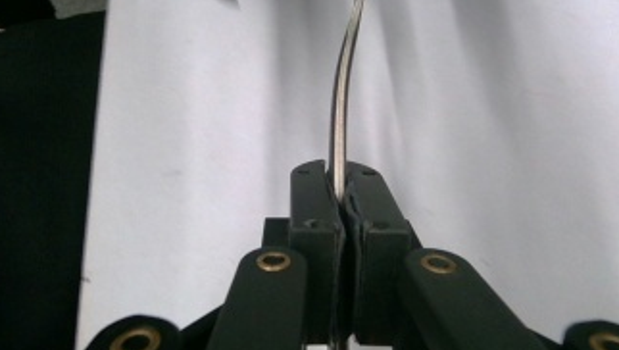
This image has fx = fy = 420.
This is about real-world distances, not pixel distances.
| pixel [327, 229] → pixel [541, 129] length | 0.11 meters |
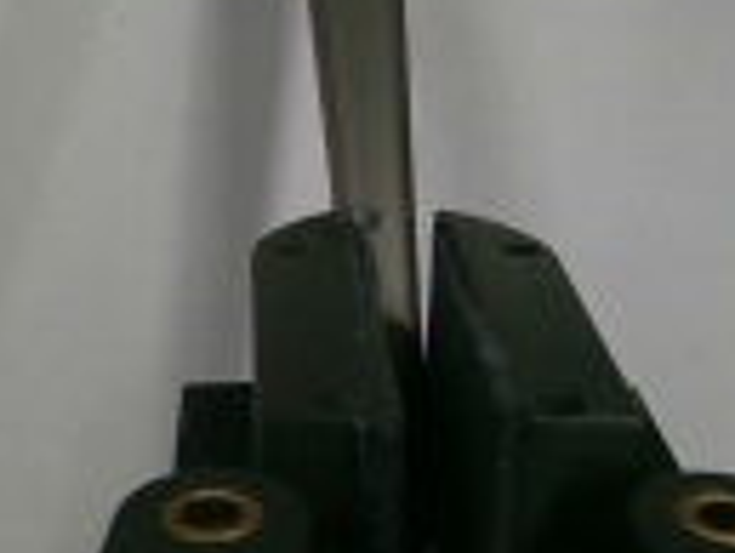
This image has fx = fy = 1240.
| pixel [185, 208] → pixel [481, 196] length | 0.04 meters |
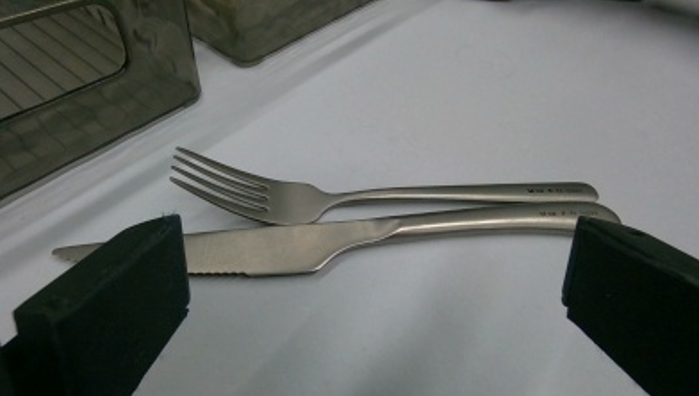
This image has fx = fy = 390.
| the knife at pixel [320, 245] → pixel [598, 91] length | 0.22 meters |
